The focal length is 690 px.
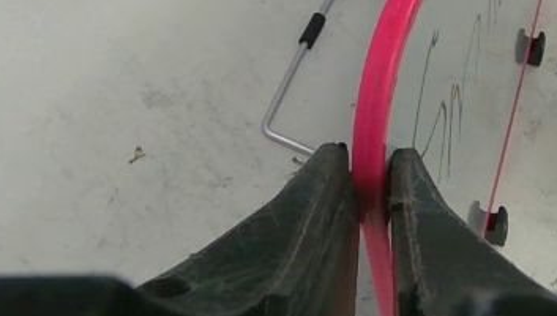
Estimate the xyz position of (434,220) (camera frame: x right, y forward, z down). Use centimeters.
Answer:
(2.3, 9.7, 0.9)

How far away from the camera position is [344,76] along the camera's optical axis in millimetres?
465

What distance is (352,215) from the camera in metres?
0.125

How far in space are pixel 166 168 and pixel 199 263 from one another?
0.328 meters

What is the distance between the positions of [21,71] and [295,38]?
0.557ft

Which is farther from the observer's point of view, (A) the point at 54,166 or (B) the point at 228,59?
(B) the point at 228,59

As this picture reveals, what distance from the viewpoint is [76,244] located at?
384 mm

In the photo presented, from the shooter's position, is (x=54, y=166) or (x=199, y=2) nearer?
(x=54, y=166)

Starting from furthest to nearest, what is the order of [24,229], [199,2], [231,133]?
1. [199,2]
2. [231,133]
3. [24,229]

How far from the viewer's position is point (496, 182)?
46.1 centimetres

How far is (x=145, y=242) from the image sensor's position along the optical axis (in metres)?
0.392

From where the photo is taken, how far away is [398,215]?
10.3 centimetres

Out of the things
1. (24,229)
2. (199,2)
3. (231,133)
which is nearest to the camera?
(24,229)

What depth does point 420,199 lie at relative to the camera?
107 mm

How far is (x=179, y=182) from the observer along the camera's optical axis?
16.16 inches

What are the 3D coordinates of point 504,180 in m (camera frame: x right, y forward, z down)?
(0.157, 0.461, 0.017)

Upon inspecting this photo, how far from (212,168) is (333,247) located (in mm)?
322

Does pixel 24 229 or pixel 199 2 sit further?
pixel 199 2

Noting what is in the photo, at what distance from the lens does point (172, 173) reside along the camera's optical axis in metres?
0.411

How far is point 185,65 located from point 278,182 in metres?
0.096

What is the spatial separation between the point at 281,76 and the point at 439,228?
0.367 metres

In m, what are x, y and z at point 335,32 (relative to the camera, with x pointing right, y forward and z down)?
(0.041, 0.479, -0.089)
